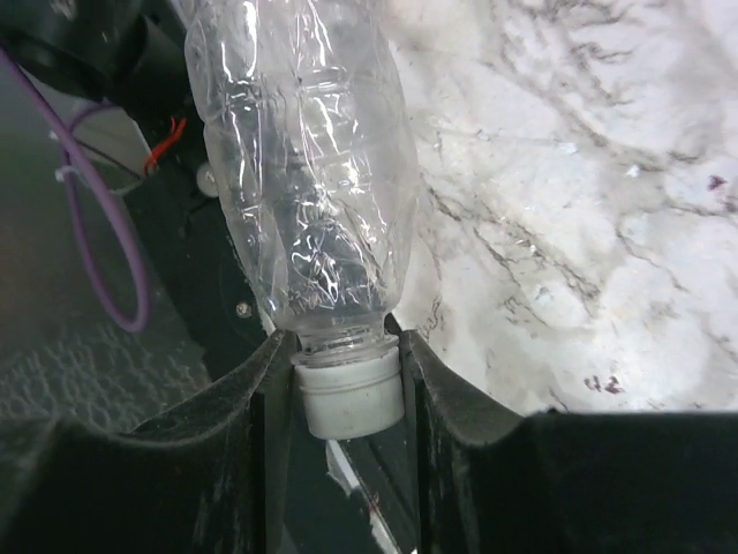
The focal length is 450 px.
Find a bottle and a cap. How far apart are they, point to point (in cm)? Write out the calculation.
Bottle: pixel (295, 81), depth ≈ 13.9 cm
Cap: pixel (352, 401), depth ≈ 12.8 cm
Gap in the image plane ≈ 9.7 cm
Depth gap = 13.9 - 12.8 = 1.1 cm
Distance = √(gap in the image plane² + depth gap²) = √(9.7² + 1.1²) = 9.8 cm
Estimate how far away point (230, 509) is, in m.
0.07
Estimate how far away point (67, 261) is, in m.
0.37
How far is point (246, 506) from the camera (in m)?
0.08
